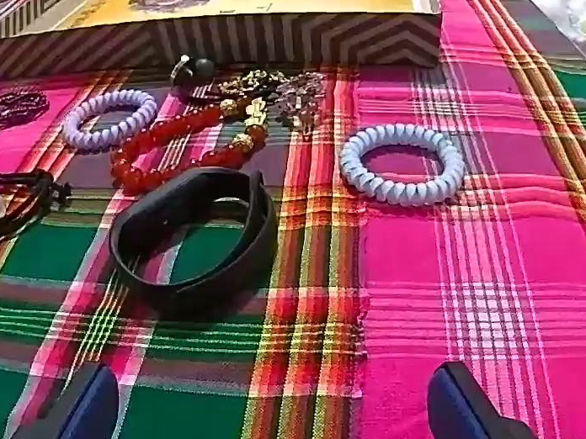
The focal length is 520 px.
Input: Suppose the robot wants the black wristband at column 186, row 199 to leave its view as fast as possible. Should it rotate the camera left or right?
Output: right
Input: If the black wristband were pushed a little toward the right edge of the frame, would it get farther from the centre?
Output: no
